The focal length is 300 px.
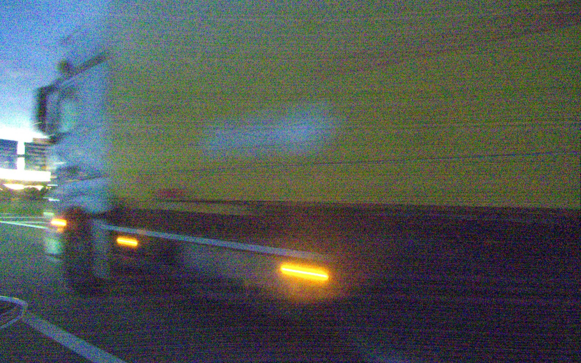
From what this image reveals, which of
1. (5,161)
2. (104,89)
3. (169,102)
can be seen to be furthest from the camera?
(5,161)

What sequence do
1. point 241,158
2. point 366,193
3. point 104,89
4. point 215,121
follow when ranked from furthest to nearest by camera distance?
point 104,89 > point 215,121 > point 241,158 > point 366,193

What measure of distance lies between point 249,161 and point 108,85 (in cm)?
305

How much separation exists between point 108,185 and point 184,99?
5.86 ft

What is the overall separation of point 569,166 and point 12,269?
8048 millimetres

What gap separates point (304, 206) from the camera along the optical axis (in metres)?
2.50

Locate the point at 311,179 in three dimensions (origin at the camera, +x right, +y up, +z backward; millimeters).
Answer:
(163, 57, -2305)

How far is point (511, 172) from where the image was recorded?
1.68 meters

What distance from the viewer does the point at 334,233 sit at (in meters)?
3.05

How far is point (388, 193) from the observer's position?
79.3 inches

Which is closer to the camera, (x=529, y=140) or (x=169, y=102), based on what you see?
(x=529, y=140)

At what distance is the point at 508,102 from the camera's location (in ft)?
5.52

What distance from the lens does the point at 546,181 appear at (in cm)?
161

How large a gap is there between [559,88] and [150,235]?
3713 mm

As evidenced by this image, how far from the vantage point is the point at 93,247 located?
4.22 metres

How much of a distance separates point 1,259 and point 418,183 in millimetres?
8583

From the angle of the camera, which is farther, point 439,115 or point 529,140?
point 439,115

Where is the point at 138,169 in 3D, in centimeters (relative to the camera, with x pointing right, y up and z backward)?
(-179, 20, -350)

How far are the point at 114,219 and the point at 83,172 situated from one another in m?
0.79

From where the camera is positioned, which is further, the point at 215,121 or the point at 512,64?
the point at 215,121

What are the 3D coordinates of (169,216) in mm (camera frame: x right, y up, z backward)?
(-1552, -363, -3798)

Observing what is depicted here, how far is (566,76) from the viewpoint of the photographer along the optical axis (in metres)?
1.55

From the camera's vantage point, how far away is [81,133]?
4118 mm
